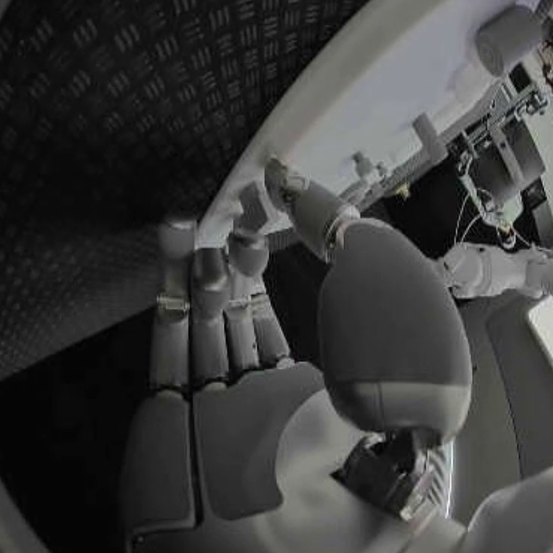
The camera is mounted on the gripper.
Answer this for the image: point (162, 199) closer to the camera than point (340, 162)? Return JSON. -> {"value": true}
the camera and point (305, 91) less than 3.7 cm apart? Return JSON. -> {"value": false}
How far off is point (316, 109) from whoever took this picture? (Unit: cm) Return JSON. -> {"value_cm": 7}
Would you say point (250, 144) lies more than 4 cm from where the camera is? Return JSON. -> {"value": true}
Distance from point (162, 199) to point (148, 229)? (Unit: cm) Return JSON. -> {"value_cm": 2}
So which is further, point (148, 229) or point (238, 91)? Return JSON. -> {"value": "point (148, 229)"}
